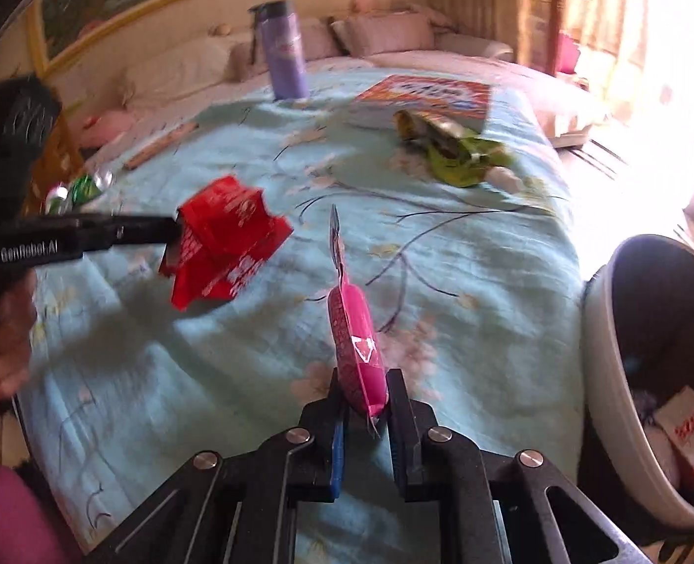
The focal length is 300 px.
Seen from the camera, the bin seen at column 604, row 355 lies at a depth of 94 millimeters.
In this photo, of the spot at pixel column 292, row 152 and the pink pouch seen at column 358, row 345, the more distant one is the spot at pixel column 292, row 152.
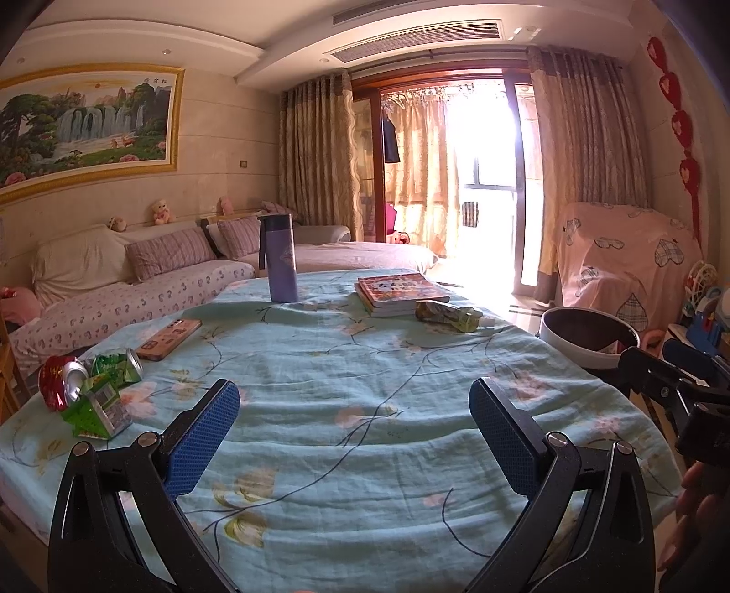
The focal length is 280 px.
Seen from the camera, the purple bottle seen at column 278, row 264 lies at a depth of 565 millimeters.
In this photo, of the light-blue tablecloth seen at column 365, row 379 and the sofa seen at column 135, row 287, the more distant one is the sofa.
